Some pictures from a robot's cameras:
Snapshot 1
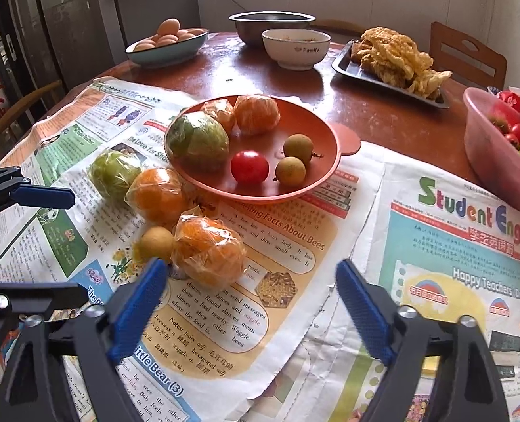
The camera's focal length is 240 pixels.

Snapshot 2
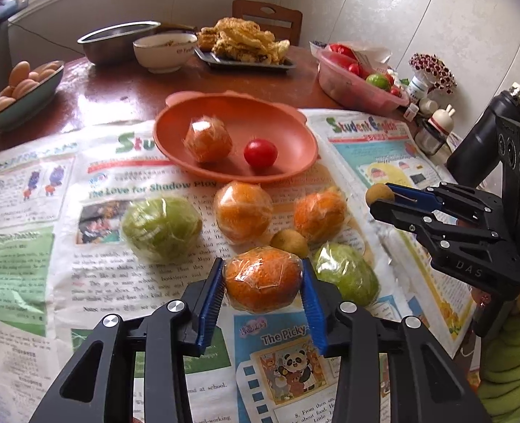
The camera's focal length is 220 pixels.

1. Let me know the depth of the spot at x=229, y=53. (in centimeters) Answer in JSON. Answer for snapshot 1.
{"answer_cm": 42}
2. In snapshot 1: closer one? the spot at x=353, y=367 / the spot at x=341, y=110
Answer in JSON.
{"answer": "spot at x=353, y=367"}
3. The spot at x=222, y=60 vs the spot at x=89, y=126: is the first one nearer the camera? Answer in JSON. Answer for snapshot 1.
{"answer": false}
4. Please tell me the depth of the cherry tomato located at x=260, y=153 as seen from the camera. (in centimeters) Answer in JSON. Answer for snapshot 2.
{"answer_cm": 19}
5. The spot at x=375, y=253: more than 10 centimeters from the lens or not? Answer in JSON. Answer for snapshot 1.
{"answer": true}
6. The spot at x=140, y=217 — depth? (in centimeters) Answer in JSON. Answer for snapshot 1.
{"answer_cm": 18}
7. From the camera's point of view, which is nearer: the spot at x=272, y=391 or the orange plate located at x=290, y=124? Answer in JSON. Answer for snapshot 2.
{"answer": "spot at x=272, y=391"}
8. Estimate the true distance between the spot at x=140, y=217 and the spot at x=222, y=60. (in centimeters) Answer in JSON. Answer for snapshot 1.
{"answer_cm": 36}
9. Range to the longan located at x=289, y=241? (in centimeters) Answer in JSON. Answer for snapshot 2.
{"answer_cm": 14}
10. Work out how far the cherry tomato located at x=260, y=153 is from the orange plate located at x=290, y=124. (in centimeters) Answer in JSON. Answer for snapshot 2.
{"answer_cm": 7}
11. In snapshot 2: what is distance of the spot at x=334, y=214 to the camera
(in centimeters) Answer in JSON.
{"answer_cm": 15}
